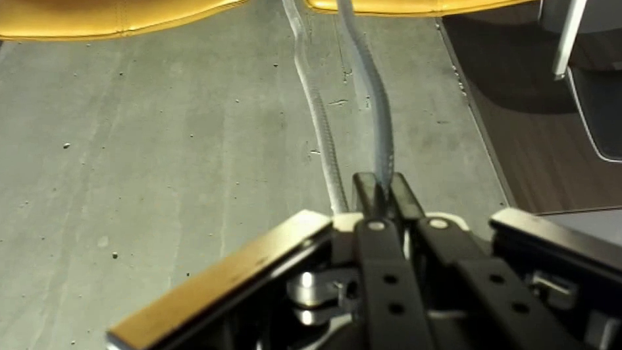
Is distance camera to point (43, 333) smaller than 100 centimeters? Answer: Yes
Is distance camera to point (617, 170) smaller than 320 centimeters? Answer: Yes
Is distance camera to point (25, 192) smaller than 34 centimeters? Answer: No
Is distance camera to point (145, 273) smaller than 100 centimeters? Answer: Yes
